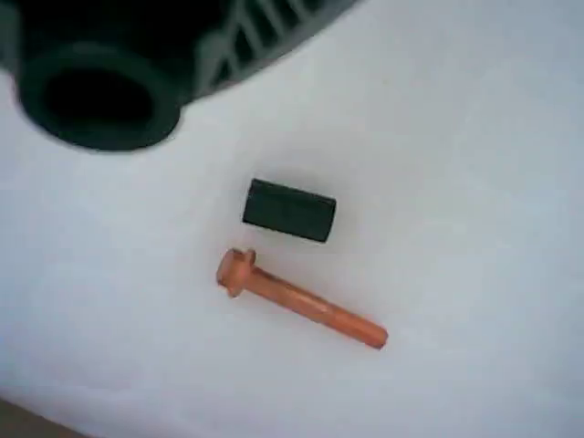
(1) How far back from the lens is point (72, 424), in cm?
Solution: 29.6 cm
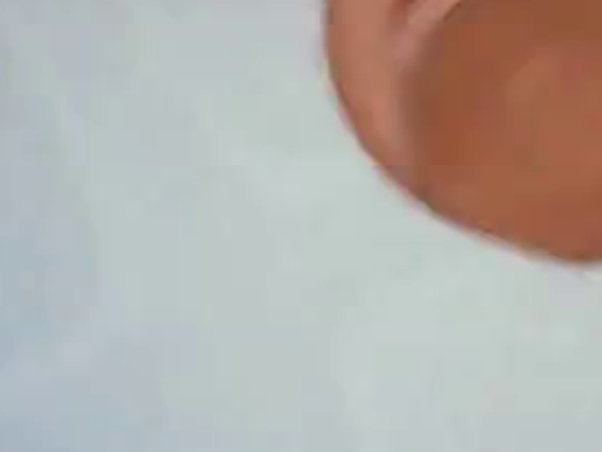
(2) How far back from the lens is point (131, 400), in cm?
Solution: 23.1 cm
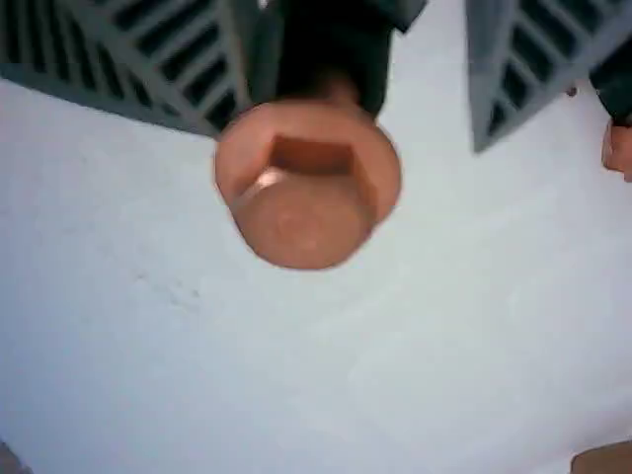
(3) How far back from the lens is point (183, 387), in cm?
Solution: 25.2 cm
